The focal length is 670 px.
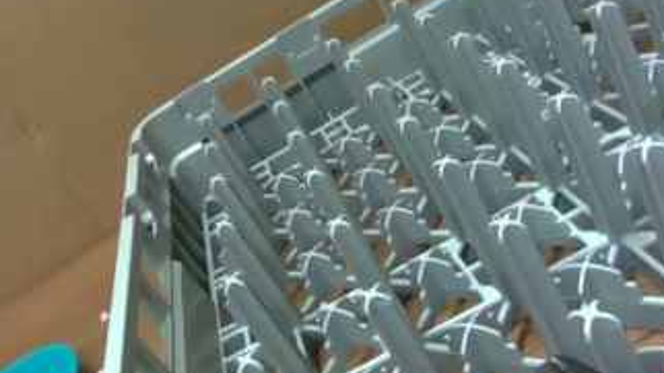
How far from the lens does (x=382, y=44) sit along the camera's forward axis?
0.514 metres

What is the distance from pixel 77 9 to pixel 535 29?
0.357 meters

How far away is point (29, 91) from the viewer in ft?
1.817

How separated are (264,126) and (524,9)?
0.203m

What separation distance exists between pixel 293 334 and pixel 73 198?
343 mm

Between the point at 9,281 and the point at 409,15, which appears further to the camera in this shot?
the point at 9,281

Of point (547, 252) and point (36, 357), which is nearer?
point (547, 252)

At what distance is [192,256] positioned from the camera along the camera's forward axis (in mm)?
437

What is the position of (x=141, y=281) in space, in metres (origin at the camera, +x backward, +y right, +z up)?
(-0.335, -0.098, -0.049)

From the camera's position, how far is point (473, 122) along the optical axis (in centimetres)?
44.9

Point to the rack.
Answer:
(485, 252)

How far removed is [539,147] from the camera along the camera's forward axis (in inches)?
13.69

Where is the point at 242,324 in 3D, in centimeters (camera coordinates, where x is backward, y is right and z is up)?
(-30.9, -4.2, -6.3)

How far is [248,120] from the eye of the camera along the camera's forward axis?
1.727ft

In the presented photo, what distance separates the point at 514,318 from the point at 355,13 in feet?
0.951

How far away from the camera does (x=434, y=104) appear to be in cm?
49.0

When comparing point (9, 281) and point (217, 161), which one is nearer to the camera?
point (217, 161)

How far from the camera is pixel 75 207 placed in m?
0.610
